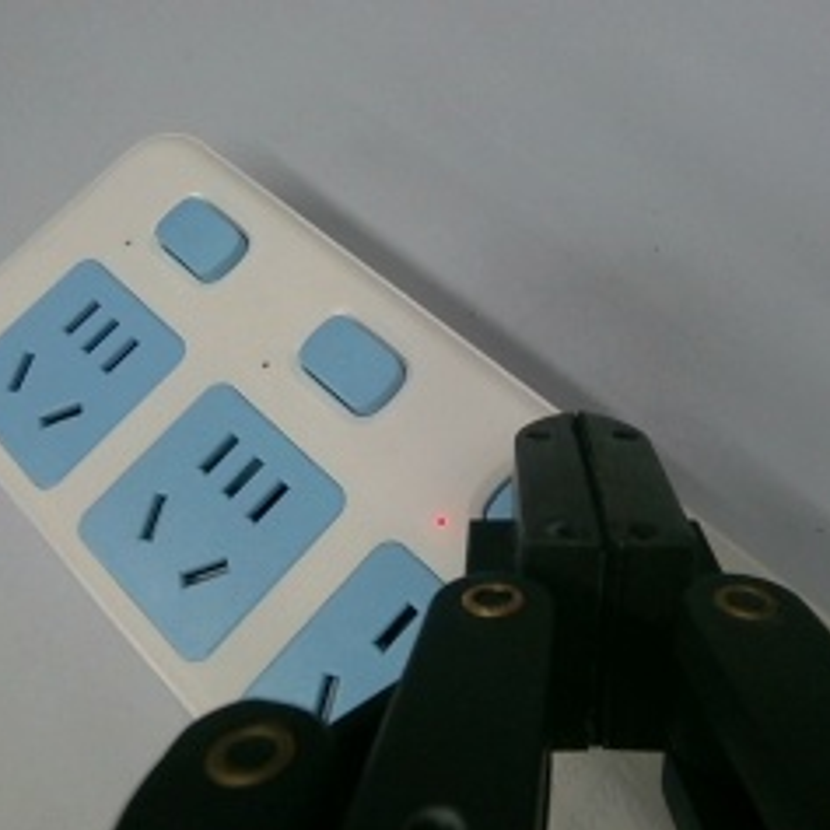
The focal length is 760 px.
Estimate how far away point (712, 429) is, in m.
0.139
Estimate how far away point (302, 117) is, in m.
0.183
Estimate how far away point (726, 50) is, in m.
0.166
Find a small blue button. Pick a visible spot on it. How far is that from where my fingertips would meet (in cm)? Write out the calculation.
Where the fingertips would meet: pixel (555, 478), depth ≈ 11.2 cm
Small blue button: pixel (351, 358), depth ≈ 12.2 cm
Forward = object depth - fingertip depth = 12.2 - 11.2 = 1.0 cm
Right of the fingertips ≈ -3.2 cm
Down from the fingertips ≈ -1.8 cm
Total distance = √(forward² + right² + down²) = √(1.0² + (-3.2)² + (-1.8)²) = 3.8 cm
